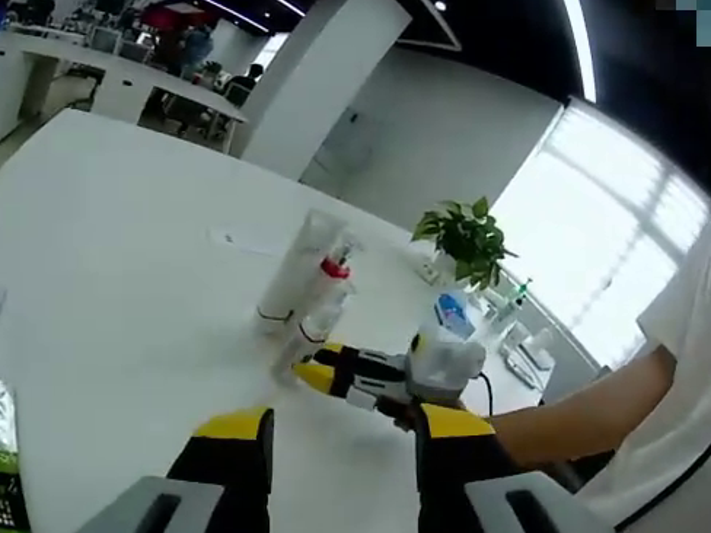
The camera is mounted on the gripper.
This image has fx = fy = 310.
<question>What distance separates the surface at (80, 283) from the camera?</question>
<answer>About 0.25 m</answer>
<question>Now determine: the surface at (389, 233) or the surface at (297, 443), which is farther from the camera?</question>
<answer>The surface at (389, 233)</answer>
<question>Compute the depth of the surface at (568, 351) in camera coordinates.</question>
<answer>About 1.87 m</answer>
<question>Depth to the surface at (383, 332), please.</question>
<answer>About 0.60 m</answer>
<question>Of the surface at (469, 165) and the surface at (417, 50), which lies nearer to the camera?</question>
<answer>The surface at (469, 165)</answer>
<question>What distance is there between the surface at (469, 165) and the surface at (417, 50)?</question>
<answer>About 1.83 m</answer>
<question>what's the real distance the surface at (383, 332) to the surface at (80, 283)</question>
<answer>About 0.52 m</answer>
